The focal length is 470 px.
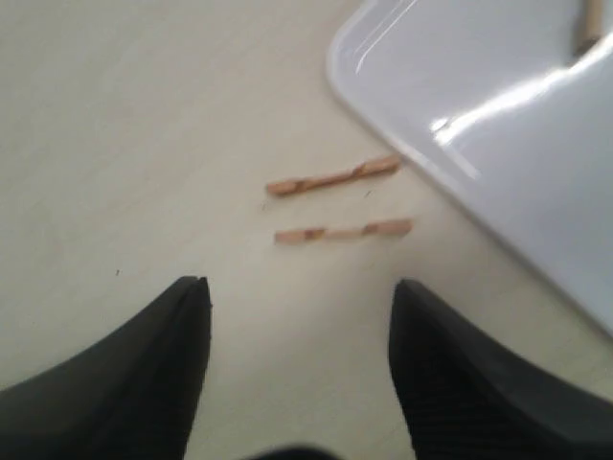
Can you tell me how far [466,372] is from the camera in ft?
0.243

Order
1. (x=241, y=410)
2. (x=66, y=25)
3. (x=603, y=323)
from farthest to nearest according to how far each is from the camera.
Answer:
1. (x=66, y=25)
2. (x=241, y=410)
3. (x=603, y=323)

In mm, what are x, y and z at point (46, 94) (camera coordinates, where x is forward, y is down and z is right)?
(334, -80, -181)

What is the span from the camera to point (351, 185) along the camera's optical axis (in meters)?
0.279

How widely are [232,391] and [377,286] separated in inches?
4.38

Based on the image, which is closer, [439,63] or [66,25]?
[439,63]

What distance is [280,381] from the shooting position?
11.16 inches

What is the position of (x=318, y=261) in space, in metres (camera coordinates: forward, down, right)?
(0.281, 0.031, 0.008)

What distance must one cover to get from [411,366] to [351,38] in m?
0.227

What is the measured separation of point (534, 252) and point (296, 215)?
0.133m

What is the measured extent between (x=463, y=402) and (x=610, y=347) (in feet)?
0.714

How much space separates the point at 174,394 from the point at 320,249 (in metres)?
0.192

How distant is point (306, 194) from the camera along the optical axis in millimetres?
285

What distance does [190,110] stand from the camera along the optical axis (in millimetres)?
307

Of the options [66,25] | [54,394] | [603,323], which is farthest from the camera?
[66,25]

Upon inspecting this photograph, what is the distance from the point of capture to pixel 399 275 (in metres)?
0.270

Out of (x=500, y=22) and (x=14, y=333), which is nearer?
(x=500, y=22)

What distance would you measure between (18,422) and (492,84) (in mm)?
266

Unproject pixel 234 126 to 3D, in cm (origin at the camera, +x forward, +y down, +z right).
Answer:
(29.9, -5.2, -4.5)

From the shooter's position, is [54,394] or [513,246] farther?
[513,246]

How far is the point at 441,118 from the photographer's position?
26.8cm

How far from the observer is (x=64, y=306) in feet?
1.061

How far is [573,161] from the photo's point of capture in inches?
9.85
